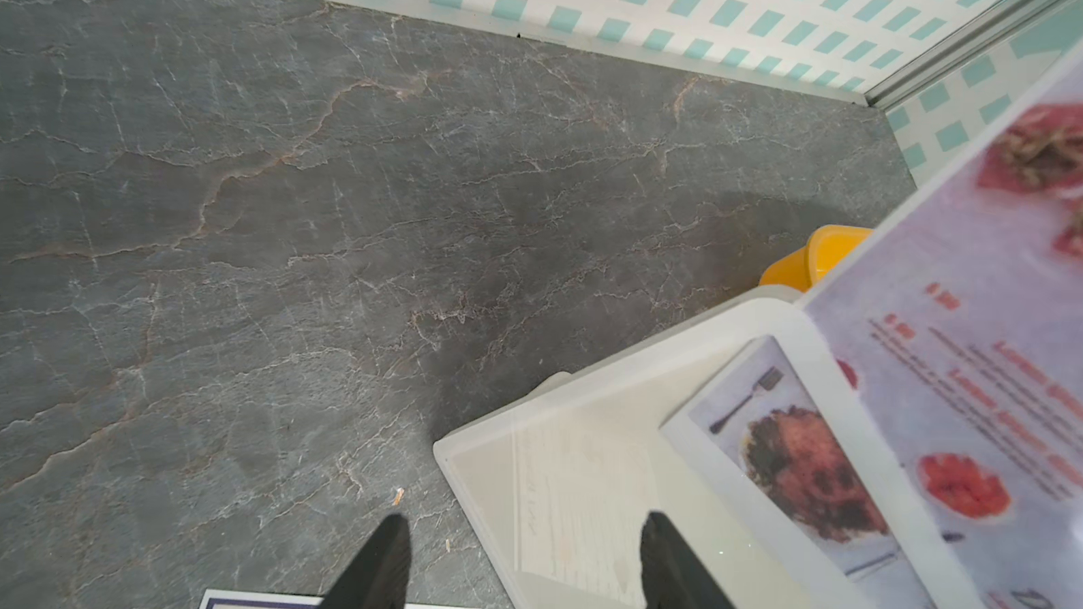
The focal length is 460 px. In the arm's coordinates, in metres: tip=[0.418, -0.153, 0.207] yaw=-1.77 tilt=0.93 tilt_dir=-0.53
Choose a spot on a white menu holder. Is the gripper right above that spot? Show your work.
White menu holder: pixel (559, 471)
Spot straight below the gripper: (385, 505)
Offset right in the image ≈ 0.058 m
Offset up in the image ≈ 0.015 m
Image right, in the arm's axes = (cos(yaw), sin(yaw)) = (cos(-1.77), sin(-1.77)) = (-0.198, -0.980)
Image up, in the arm's axes = (-sin(yaw), cos(yaw)) = (0.980, -0.198)
Move = offset right * image right + offset up * image up = 0.058 * (-0.198, -0.980) + 0.015 * (0.980, -0.198) = (0.003, -0.060) m
New position = tip + move = (0.418, -0.153) + (0.003, -0.060) = (0.421, -0.213) m
Length of the move = sqrt(0.003^2 + (-0.060)^2) = 0.060 m
Lined up (within 0.02 m)? 0.060 >= 0.02, so no
